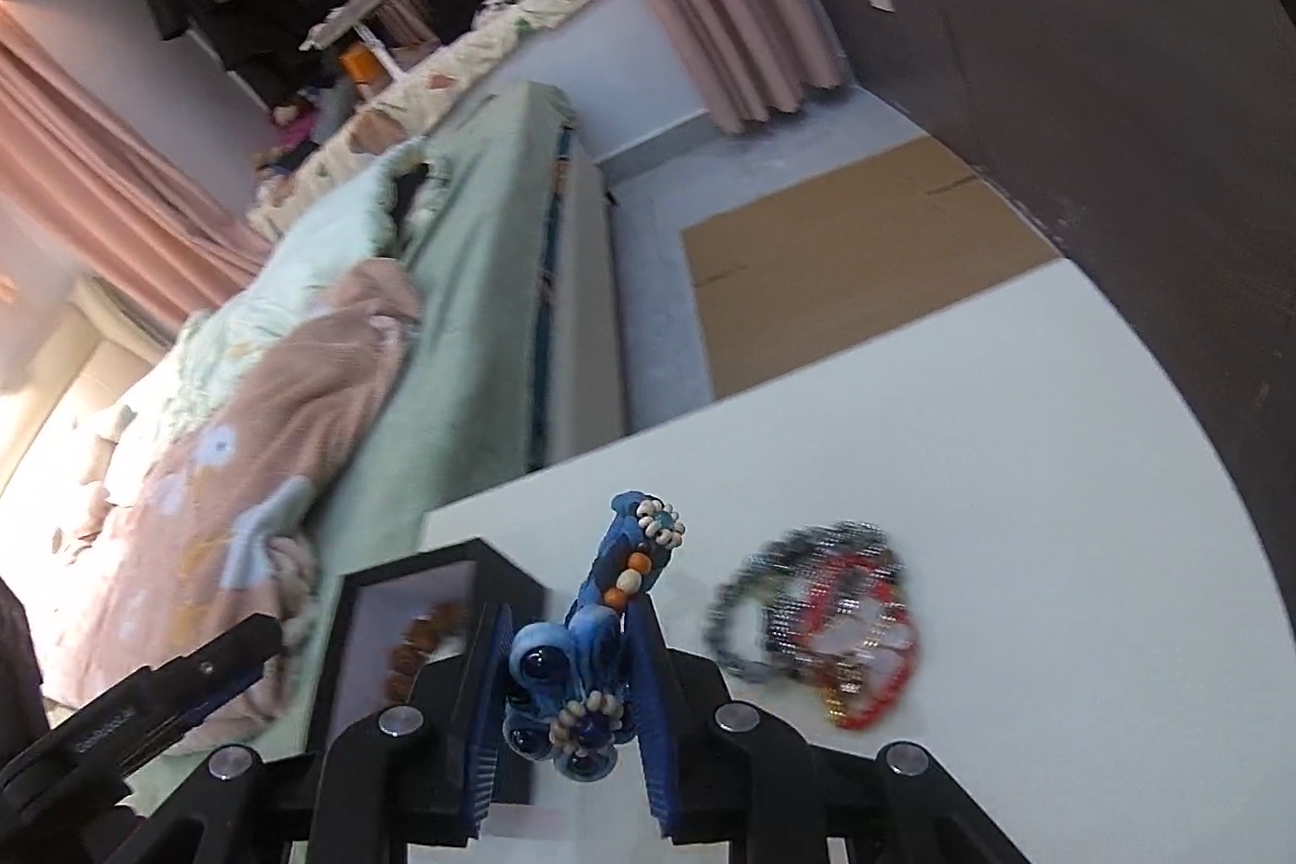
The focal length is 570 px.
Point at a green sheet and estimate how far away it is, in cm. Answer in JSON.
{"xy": [448, 438], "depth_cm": 48.4}
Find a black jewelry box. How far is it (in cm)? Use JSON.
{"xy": [380, 601], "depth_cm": 32.3}
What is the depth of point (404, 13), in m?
1.704
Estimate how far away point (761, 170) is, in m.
1.250
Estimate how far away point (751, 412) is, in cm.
29.1
